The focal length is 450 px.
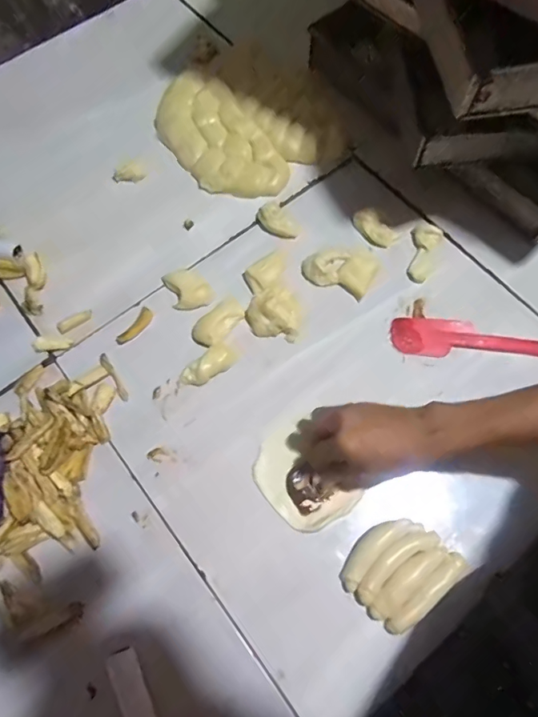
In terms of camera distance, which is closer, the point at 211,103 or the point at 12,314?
the point at 12,314

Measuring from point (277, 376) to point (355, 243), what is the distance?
0.697 ft

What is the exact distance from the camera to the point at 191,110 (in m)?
0.661

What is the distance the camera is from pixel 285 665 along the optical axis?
1.405ft

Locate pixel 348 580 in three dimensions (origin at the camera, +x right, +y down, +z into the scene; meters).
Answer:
(0.079, 0.220, 0.446)

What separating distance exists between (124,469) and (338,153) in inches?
19.80

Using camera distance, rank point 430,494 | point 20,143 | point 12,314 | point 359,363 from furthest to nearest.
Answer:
1. point 20,143
2. point 12,314
3. point 359,363
4. point 430,494

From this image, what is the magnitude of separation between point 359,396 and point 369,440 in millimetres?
126

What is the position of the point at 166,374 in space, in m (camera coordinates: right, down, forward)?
(-0.122, 0.019, 0.536)

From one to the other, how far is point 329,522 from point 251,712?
182mm

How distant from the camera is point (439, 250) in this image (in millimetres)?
589

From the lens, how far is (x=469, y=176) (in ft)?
1.988

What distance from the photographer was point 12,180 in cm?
83.9

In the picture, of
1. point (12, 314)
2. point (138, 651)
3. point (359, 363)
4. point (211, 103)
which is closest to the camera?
point (138, 651)

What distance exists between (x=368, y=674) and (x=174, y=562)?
21.5 cm

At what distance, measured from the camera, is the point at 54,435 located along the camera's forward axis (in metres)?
0.482

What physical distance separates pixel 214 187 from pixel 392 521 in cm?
49.2

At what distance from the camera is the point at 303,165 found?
2.085ft

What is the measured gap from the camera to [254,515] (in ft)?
1.572

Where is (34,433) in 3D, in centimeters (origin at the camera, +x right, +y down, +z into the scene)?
(-25.0, 8.0, 47.8)

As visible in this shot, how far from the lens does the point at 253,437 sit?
505 mm

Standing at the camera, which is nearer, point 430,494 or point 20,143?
point 430,494
